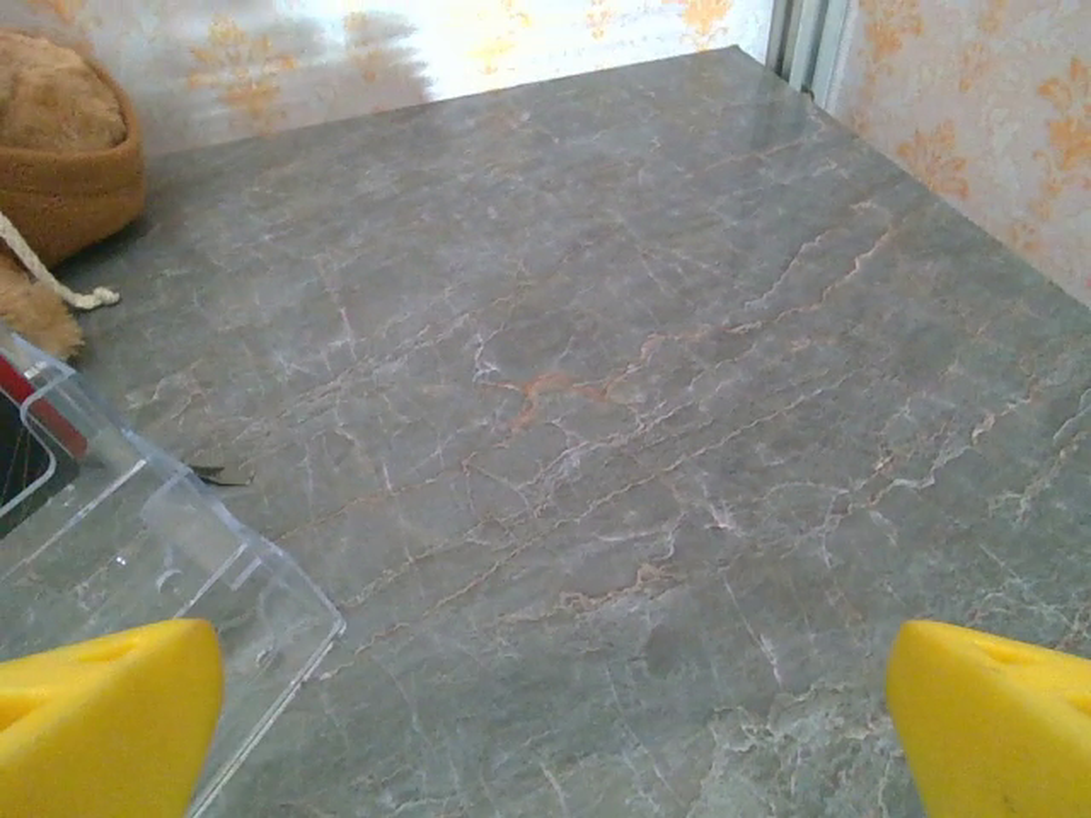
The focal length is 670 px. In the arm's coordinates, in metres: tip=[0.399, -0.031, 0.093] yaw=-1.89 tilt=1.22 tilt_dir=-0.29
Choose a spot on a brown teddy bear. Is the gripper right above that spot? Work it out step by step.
Brown teddy bear: at (70, 128)
Spot straight below the gripper: (587, 799)
Offset right in the picture ≈ -0.208 m
Offset up in the picture ≈ 0.240 m
Picture right, in the arm's axes = (cos(yaw), sin(yaw)) = (cos(-1.89), sin(-1.89)) = (-0.314, -0.949)
Picture up, in the arm's axes = (-sin(yaw), cos(yaw)) = (0.949, -0.314)
Move = offset right × picture right + offset up × picture up = -0.208 × (-0.314, -0.949) + 0.240 × (0.949, -0.314) = (0.293, 0.122) m
New position = tip + move = (0.399, -0.031) + (0.293, 0.122) = (0.692, 0.091) m
Length of the move = √(0.293² + 0.122²) = 0.317 m
Lined up (within 0.02 m)? 0.317 ≥ 0.02, so no
